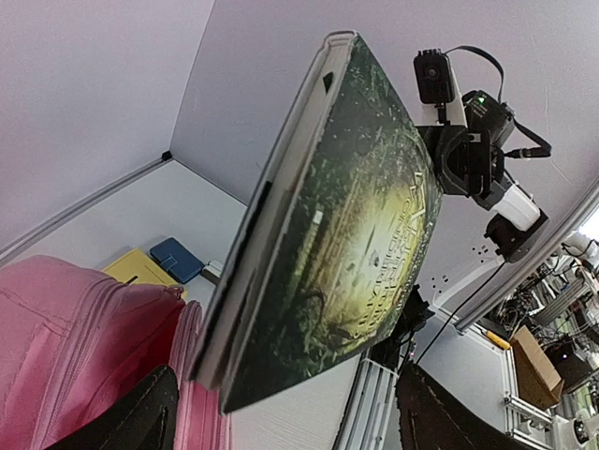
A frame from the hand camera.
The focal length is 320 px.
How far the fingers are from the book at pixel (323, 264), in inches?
2.0 in
